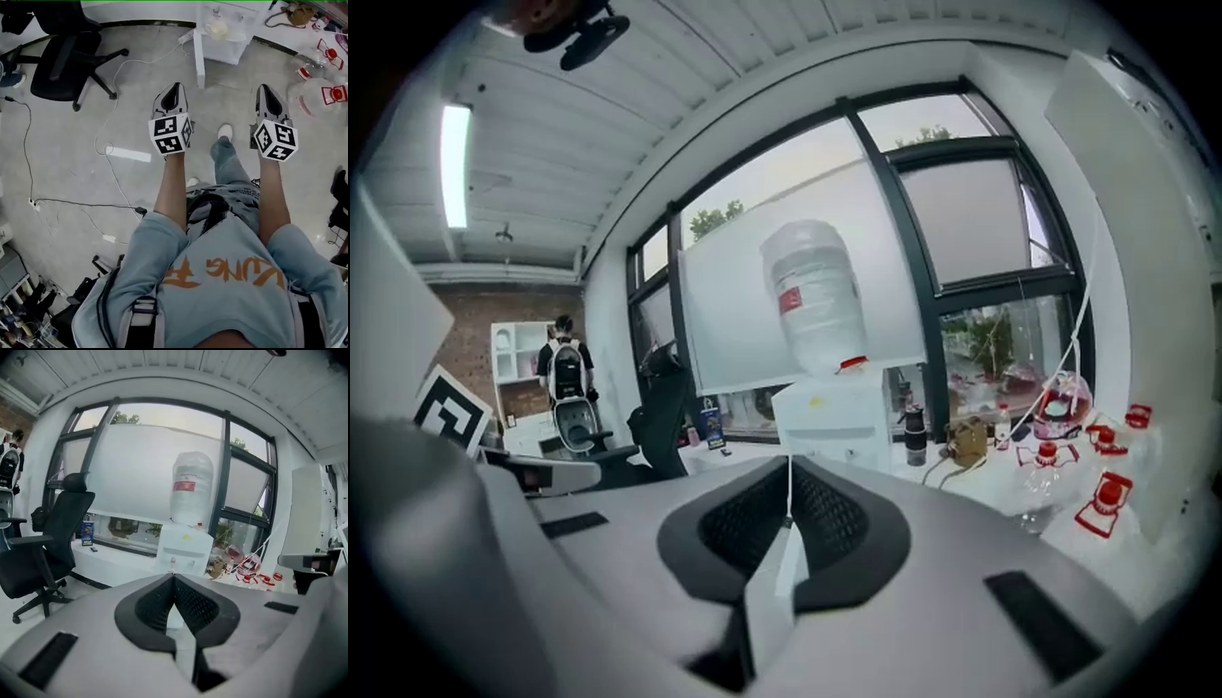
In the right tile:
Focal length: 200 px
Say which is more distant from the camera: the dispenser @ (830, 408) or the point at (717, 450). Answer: The point at (717, 450) is the more distant one.
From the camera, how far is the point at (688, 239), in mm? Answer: About 1558mm.
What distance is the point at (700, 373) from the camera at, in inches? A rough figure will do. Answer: It's roughly 63in from the lens.
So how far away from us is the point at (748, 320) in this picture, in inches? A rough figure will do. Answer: About 52in.
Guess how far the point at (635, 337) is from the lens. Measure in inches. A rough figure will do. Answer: It's 75in away.
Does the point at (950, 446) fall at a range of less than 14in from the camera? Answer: No.
